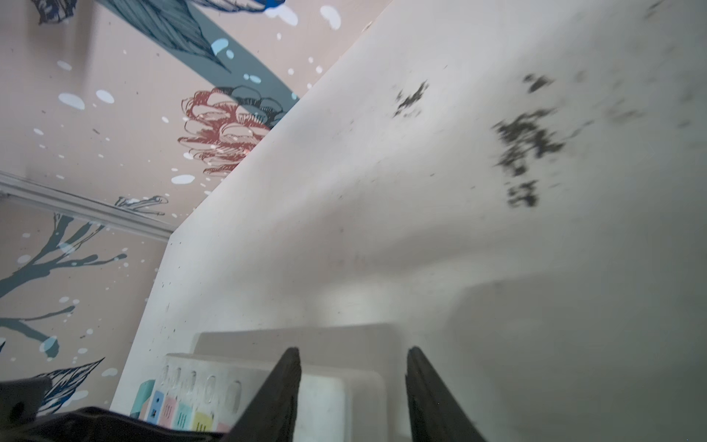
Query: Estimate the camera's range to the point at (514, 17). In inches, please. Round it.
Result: The depth is 6 inches.
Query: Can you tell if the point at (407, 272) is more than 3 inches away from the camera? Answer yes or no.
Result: Yes.
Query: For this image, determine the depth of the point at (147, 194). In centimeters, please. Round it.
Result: It's about 62 centimeters away.
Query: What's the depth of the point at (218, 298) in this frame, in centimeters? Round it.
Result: Roughly 31 centimeters.
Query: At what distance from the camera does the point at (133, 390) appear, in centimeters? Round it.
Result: 44 centimeters, roughly.
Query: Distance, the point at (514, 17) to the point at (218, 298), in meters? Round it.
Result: That's roughly 0.37 meters.
